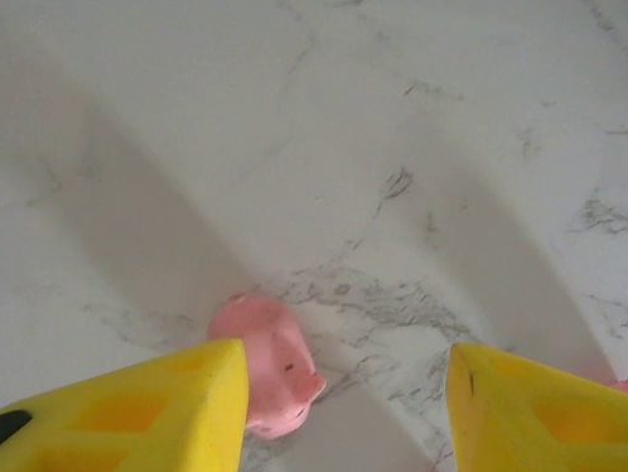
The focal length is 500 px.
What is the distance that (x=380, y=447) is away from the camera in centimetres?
18.1

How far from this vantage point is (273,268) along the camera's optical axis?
17.6 cm

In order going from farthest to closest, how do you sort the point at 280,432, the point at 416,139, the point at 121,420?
the point at 416,139 > the point at 280,432 > the point at 121,420

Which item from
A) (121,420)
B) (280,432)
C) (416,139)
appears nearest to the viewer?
(121,420)

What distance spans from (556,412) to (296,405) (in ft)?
0.32

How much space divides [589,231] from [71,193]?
0.643 ft

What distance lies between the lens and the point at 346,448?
0.18 m

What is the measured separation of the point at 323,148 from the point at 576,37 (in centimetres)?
12.1

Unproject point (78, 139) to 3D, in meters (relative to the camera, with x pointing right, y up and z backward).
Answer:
(-0.077, 0.032, -0.166)

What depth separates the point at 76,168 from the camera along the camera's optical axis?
0.544 feet

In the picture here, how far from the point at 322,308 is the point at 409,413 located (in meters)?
0.05

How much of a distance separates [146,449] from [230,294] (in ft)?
0.38

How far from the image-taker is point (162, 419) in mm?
66

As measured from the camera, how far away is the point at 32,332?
0.16 metres

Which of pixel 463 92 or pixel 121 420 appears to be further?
pixel 463 92

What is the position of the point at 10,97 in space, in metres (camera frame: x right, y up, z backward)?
(-0.098, 0.045, -0.163)

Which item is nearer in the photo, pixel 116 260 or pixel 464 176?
pixel 116 260

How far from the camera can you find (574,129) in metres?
0.20

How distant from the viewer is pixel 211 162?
173 mm

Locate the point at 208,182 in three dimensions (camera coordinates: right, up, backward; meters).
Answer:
(-0.036, 0.019, -0.173)

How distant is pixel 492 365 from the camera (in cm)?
7.8

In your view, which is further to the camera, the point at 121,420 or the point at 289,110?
the point at 289,110

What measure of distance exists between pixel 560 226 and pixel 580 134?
40mm
